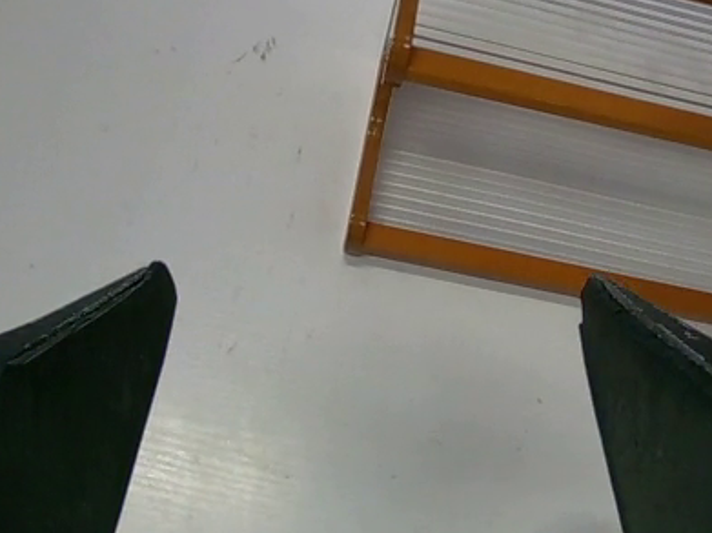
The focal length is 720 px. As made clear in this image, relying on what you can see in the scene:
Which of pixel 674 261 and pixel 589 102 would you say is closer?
pixel 589 102

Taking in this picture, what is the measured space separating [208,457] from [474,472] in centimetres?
16.3

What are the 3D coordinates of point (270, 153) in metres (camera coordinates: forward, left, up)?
(0.537, 0.064, 0.085)

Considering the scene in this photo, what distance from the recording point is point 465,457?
0.46m

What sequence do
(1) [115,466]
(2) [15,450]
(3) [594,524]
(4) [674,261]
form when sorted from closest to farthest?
(2) [15,450] → (1) [115,466] → (3) [594,524] → (4) [674,261]

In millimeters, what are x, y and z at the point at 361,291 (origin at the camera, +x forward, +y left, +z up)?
(498, -4, -17)

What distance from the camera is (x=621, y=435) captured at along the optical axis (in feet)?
0.40

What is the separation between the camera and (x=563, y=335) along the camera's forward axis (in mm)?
502

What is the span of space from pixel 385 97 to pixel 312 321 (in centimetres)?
16.5

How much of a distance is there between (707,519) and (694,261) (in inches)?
20.02

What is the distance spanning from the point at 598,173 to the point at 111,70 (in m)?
0.39

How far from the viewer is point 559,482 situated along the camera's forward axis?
459 millimetres

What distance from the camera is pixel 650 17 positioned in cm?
44.5

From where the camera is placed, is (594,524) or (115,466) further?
(594,524)

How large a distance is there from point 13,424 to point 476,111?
0.52 meters

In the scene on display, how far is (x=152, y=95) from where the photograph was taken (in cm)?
54.5

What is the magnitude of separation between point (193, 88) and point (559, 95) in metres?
0.29

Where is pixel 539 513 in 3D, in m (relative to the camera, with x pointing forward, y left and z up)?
(0.449, -0.115, -0.153)

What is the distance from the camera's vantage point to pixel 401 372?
0.48 m

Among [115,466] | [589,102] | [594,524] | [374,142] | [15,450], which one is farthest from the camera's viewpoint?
[374,142]

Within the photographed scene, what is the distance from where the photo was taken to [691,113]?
0.40 m

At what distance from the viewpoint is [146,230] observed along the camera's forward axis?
0.50 meters

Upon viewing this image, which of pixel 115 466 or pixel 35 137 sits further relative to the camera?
pixel 35 137
